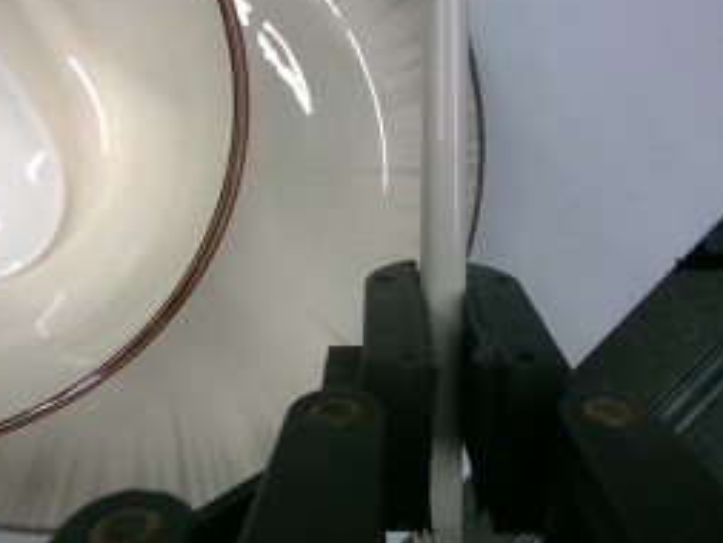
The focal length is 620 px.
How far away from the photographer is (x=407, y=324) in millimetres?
84

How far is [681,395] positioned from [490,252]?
99.6 cm

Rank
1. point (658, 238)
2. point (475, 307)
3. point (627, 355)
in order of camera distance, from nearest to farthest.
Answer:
point (475, 307), point (658, 238), point (627, 355)

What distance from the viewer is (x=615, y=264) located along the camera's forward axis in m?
0.213

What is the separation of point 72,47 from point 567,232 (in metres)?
0.154

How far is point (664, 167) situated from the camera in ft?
0.701

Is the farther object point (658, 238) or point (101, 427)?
point (658, 238)

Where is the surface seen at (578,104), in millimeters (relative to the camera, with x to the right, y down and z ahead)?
(72, -55, 202)

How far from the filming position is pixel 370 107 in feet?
0.568

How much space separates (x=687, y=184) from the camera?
0.217 m

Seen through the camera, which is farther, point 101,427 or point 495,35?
point 495,35

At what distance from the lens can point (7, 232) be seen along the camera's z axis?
0.142m

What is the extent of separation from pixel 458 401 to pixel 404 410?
0.018 m

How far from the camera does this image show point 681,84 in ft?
0.694

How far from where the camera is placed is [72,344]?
15.3 cm

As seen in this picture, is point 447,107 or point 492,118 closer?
point 447,107

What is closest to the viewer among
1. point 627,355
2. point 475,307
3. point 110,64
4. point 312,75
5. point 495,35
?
point 475,307

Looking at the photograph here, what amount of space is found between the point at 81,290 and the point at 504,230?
125 mm

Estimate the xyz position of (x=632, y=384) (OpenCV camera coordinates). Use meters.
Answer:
(0.450, 0.187, 1.009)

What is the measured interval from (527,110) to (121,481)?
0.523 ft

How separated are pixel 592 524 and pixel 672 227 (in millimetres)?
185

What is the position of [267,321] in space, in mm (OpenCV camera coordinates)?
(-26, 14, 176)

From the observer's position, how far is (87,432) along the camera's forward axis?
15.9 centimetres
